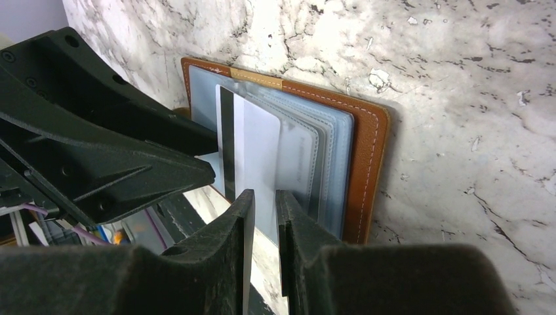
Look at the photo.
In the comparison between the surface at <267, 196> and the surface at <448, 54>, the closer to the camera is the surface at <448, 54>.
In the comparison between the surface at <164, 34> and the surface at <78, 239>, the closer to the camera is the surface at <164, 34>.
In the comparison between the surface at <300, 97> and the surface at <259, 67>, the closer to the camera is the surface at <300, 97>.
